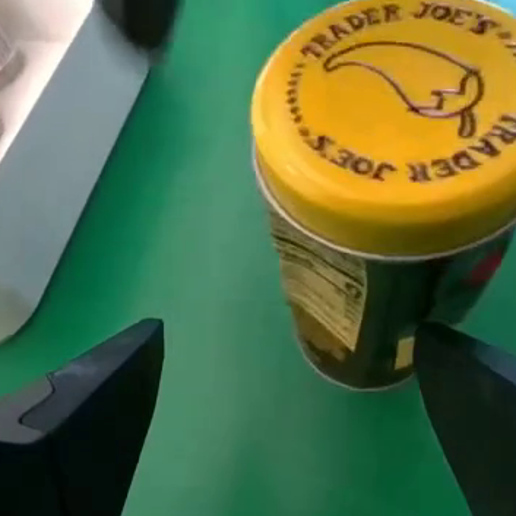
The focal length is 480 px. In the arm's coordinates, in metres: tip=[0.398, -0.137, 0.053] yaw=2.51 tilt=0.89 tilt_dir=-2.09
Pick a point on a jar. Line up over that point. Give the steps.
Jar: at (404, 187)
Where the gripper would land: (293, 407)
Error right in the image ≈ 0.020 m
Error up in the image ≈ 0.001 m
Image right, in the arm's axes = (cos(yaw), sin(yaw)) = (cos(2.51), sin(2.51)) = (-0.807, 0.590)
Image up, in the arm's axes = (-sin(yaw), cos(yaw)) = (-0.590, -0.807)
Move = error right × image right + error up × image up = 0.020 × (-0.807, 0.590) + 0.001 × (-0.590, -0.807) = (-0.017, 0.011) m
Goal = tip + move = (0.398, -0.137) + (-0.017, 0.011) = (0.381, -0.126) m
Distance to move = √((-0.017)² + 0.011²) = 0.02025 m
Lined up before moving (within 0.02 m)? 0.02025 ≥ 0.02, so no
